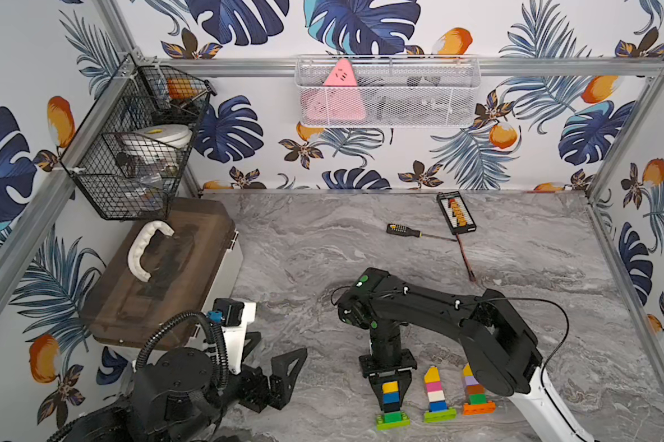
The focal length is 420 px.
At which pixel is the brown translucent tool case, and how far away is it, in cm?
(167, 265), 84.1 cm
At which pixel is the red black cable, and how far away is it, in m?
(461, 243), 1.111 m
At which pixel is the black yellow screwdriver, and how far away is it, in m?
(391, 227), 1.117 m
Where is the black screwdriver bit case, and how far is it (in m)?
(460, 219), 1.148 m
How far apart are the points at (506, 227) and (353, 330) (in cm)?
51.6
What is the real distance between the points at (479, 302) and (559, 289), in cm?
53.5
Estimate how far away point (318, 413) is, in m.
0.846
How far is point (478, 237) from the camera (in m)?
1.130
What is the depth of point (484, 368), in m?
0.567
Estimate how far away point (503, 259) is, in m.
1.086
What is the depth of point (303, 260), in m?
1.083
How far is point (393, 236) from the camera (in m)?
1.122
